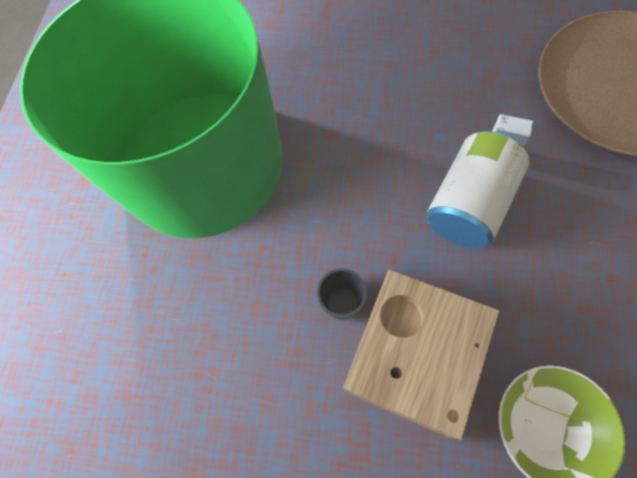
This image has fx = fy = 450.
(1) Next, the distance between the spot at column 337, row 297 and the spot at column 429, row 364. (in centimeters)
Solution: 13.4
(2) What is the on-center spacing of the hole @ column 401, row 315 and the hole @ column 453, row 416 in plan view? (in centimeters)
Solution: 9.4
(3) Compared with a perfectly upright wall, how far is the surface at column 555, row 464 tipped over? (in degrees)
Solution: 41
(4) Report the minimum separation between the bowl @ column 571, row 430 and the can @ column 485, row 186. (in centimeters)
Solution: 12.8
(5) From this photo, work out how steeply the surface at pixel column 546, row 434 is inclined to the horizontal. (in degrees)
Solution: 0
